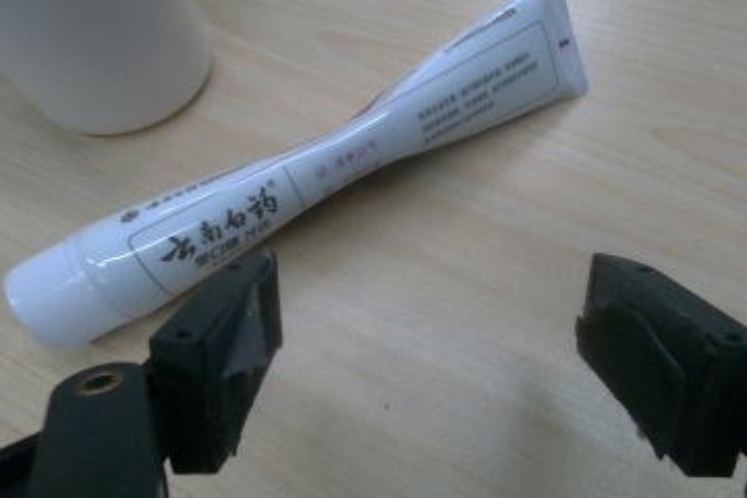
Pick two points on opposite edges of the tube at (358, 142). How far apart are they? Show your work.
Real size ≈ 19.3 cm
Opposite edges: (18, 315), (572, 35)
Size in the image = √((572 − 18)² + (315 − 35)²) = 621 px
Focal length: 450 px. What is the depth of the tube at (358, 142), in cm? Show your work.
Distance = focal length × real size / size in the image = 450 × 19.3 / 621 = 14.0 cm
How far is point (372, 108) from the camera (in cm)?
13.6
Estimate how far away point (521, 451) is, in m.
0.114
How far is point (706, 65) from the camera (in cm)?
18.5
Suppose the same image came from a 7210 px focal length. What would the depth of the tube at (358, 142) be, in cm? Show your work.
Distance = focal length × real size / size in the image = 7210 × 19.3 / 621 = 224.1 cm
